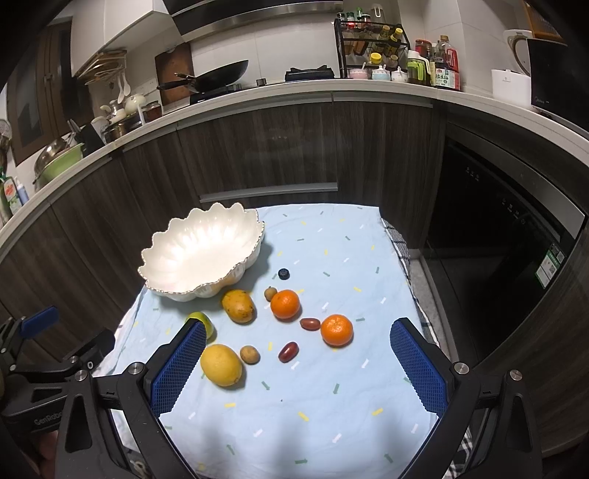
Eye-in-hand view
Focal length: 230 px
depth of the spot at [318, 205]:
23.7 inches.
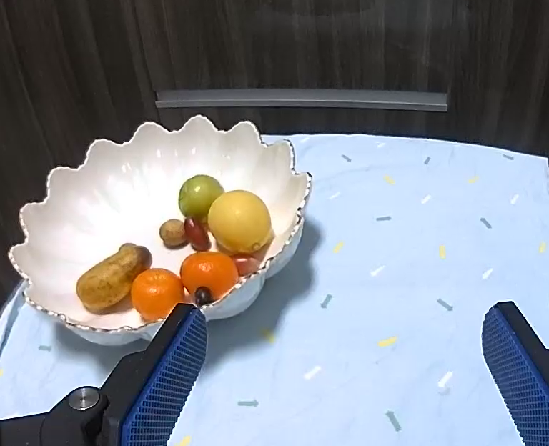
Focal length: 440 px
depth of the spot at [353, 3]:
25.9 inches.
